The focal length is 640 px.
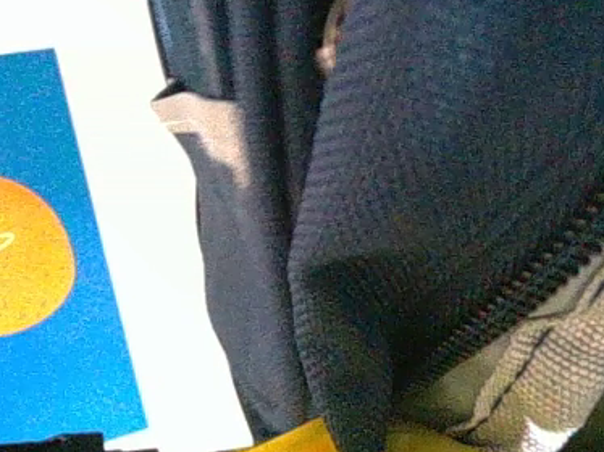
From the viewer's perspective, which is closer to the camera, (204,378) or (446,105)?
(446,105)

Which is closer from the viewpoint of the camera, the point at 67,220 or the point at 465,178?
the point at 465,178

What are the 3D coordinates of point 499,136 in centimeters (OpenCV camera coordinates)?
(2.2, -1.0, 6.7)

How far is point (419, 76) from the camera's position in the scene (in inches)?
2.61

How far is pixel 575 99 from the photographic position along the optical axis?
0.065 meters

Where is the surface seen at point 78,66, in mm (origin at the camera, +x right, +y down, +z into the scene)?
(-218, -156, 641)

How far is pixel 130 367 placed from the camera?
698 millimetres

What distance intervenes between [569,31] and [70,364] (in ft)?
2.278

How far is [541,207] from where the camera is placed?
0.072m

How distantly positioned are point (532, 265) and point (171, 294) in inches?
25.46

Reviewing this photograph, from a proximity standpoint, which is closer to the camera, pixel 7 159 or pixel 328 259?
pixel 328 259

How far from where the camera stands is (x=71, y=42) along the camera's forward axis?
637 mm

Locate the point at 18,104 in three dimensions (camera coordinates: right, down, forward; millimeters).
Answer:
(-271, -118, 634)

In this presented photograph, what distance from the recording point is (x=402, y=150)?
0.232ft

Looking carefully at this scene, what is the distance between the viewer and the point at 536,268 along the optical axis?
76mm

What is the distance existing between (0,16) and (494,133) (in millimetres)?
656

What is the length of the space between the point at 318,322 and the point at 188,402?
680 millimetres

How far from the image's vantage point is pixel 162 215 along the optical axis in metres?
0.682

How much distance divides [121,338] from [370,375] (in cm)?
65.1

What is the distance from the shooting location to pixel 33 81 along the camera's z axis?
63.4 centimetres

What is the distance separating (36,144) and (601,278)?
646 mm
